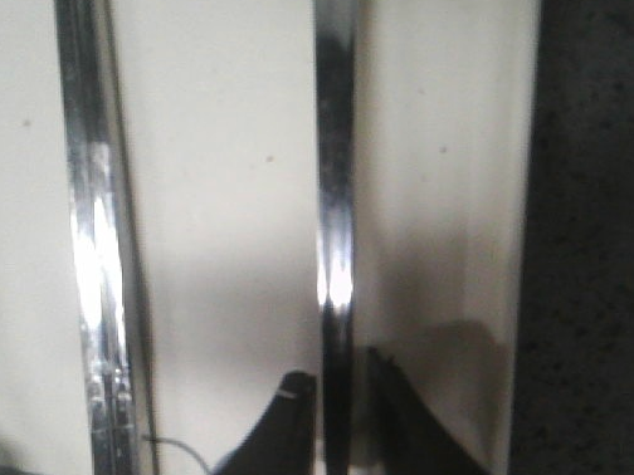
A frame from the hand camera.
Relative to the camera, the spot at 276,199 sits at a depth of 12 centimeters.
Relative to the camera, the spot at 435,450 sits at a depth of 8 centimeters.
Relative to the camera, the spot at 271,120 sits at a depth of 12 centimeters.
Relative to the camera, the spot at 566,24 sits at a depth of 11 centimeters.
Relative to the camera, the spot at 489,47 sits at a depth of 11 centimeters.
Relative to the camera, the spot at 468,343 sits at a depth of 12 centimeters.
From the viewpoint of this photo, the spot at 364,72 is 11 centimeters away.
Measured point to point, the spot at 276,199 and the spot at 468,343 are 5 centimeters apart.
